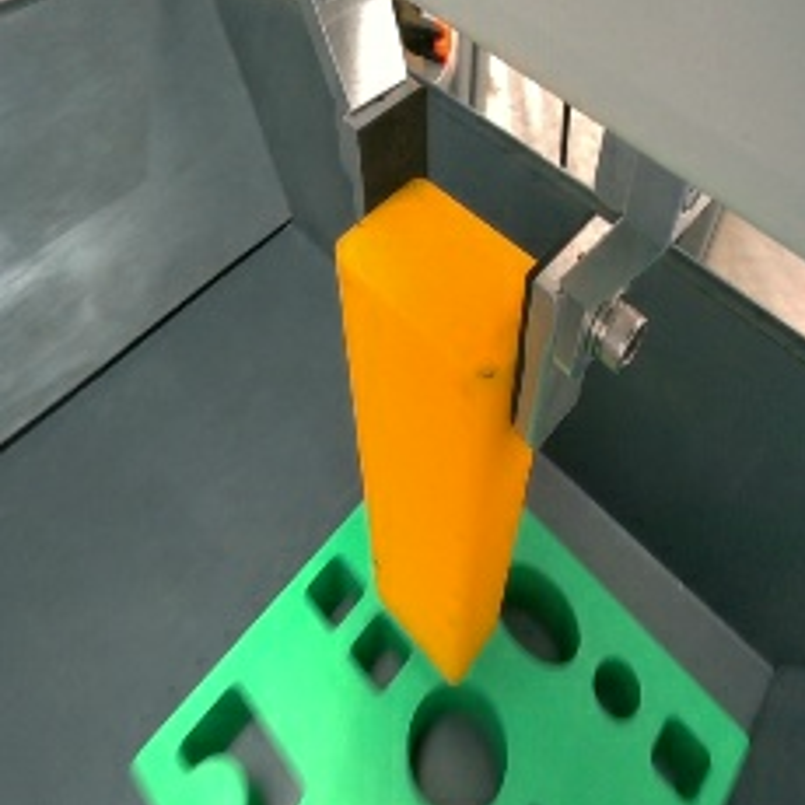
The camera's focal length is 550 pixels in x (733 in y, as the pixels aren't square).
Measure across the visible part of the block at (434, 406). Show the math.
Real span ~ 17.2 cm
Opposite edges: (434, 187), (434, 663)
Span in pixels = 663 - 187 = 476 px
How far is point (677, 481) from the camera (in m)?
0.359
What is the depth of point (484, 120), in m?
0.358
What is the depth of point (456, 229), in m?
0.146
